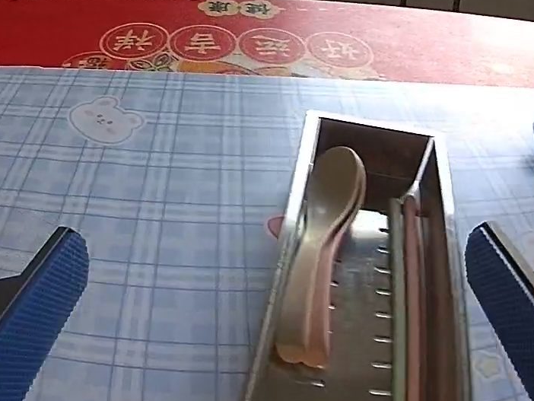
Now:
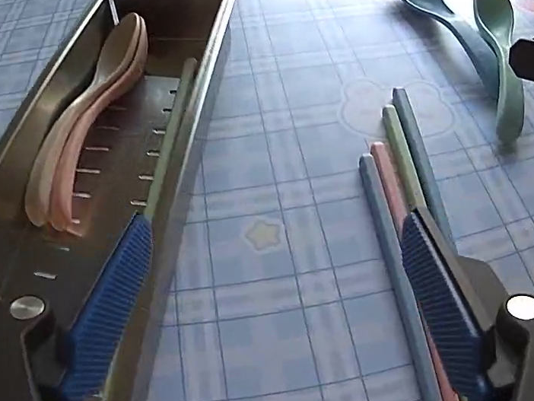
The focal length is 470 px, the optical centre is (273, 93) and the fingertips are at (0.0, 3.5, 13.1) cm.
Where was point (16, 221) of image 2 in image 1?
[270, 355]
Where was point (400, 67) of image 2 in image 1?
out of view
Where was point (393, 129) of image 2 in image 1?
out of view
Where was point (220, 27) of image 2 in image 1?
[439, 181]
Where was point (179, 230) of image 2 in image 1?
[445, 370]
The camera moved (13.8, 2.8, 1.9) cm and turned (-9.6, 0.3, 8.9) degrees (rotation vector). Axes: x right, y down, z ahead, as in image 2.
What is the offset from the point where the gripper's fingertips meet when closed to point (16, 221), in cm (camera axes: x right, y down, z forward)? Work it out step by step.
Match in image 1: (270, 355)
Lens distortion: too large to triangulate
Depth ≈ 19.8 cm
Right of the camera ≈ -12.5 cm
Down from the camera ≈ 6.2 cm
Offset = (right, down, depth) - fingertips = (-12.5, 6.2, 19.8) - (0.0, 3.5, 13.1) = (-12.5, 2.7, 6.7) cm
Would closing now pinch that exact spot? no
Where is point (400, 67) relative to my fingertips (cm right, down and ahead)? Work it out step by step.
Match in image 1: out of view, so can't triangulate
Depth ≈ 29.0 cm
Right of the camera ≈ 8.0 cm
Down from the camera ≈ -1.7 cm
Offset = (right, down, depth) - fingertips = (8.0, -1.7, 29.0) - (0.0, 3.5, 13.1) = (8.0, -5.2, 15.9) cm
Would closing now pinch that exact spot? no
